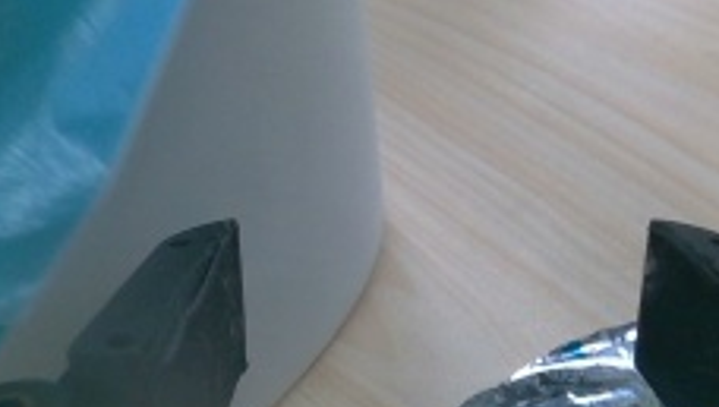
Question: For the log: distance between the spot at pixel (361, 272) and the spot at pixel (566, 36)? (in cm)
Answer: 15.1 cm

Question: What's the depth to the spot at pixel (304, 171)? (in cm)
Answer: 16.6 cm

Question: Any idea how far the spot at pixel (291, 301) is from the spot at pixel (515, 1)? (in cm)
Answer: 19.8 cm

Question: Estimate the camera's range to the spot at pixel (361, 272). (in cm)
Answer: 21.9 cm

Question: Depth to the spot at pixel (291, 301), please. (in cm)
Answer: 18.6 cm

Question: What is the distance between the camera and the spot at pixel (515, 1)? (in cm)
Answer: 31.5 cm

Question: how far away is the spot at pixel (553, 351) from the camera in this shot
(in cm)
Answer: 19.8 cm

